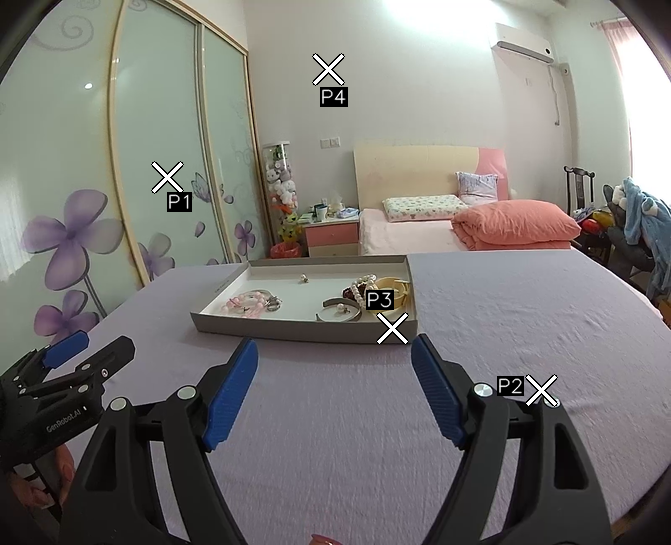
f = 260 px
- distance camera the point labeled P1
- about 1.088 m
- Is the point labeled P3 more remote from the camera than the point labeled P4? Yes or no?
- no
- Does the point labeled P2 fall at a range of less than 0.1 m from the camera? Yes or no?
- no
